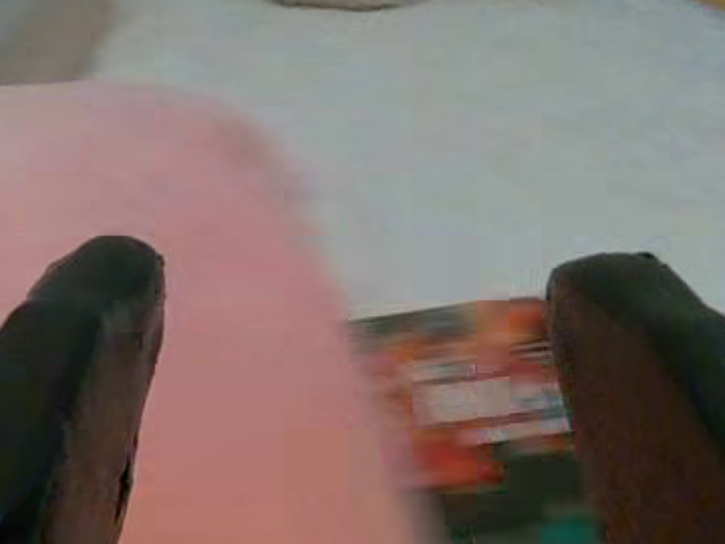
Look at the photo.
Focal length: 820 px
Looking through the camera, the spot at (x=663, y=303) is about 0.087 metres away.
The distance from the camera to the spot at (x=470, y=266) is 0.530 metres.
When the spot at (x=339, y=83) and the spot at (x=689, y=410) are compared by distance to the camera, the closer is the spot at (x=689, y=410).
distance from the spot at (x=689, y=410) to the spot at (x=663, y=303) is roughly 0.017 metres
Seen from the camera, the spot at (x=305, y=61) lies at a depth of 0.932 metres.
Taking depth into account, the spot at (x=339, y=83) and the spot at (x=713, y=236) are 0.427 metres apart.
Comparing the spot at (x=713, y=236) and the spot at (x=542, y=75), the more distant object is the spot at (x=542, y=75).
